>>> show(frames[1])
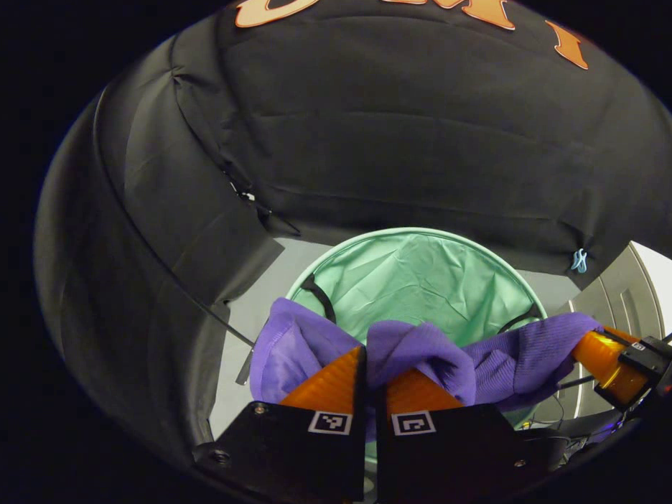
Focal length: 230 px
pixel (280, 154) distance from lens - 70 centimetres
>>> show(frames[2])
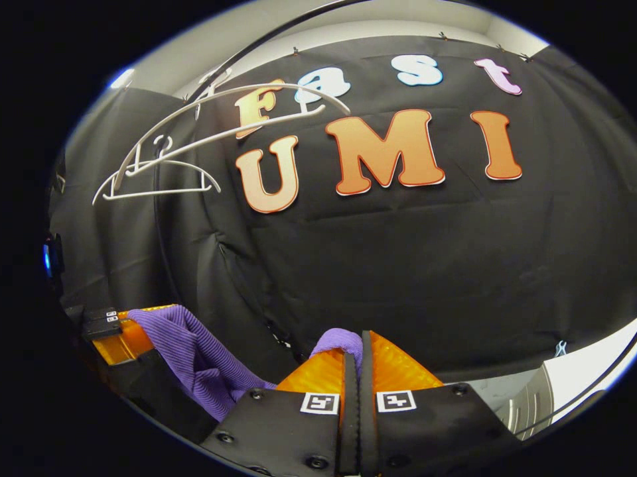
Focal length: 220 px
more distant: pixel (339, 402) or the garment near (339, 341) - the garment near (339, 341)
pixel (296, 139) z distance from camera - 73 centimetres
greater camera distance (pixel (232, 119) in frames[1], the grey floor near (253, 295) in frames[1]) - the grey floor near (253, 295) in frames[1]
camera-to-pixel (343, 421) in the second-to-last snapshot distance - 7 centimetres
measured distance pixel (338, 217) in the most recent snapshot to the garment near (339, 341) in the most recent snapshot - 66 centimetres
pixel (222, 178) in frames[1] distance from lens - 69 centimetres
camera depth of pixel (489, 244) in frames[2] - 58 centimetres
